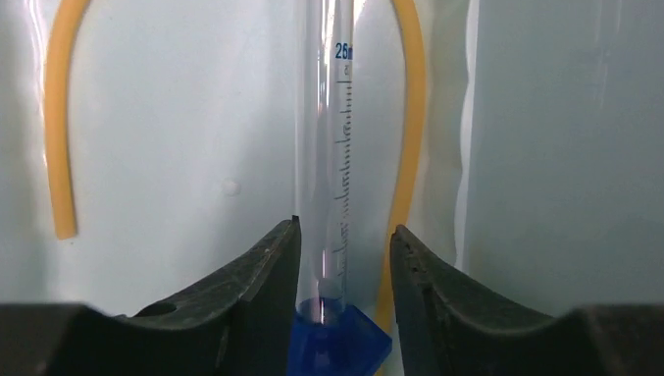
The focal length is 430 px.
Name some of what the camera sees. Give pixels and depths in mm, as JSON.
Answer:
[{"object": "tan rubber tube", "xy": [54, 107], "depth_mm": 179}]

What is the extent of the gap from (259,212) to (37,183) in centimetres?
9.4

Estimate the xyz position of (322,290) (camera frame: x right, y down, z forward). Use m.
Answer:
(-0.004, 0.045, 0.189)

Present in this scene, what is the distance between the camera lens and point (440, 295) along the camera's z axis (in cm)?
8.3

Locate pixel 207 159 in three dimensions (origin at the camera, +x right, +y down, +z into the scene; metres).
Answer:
(-0.053, -0.012, 0.184)

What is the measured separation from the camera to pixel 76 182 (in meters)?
0.188

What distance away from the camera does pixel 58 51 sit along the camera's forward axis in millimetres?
175

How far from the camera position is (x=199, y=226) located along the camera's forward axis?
191 millimetres

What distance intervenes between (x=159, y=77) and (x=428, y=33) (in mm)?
112

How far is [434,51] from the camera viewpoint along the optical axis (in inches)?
6.76

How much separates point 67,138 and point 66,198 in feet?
0.086

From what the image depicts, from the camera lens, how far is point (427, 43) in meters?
0.170

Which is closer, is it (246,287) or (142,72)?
(246,287)

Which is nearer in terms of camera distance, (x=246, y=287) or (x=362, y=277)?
(x=246, y=287)

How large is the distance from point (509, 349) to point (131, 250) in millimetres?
186

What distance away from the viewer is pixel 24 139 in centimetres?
17.7

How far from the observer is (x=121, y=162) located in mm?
186
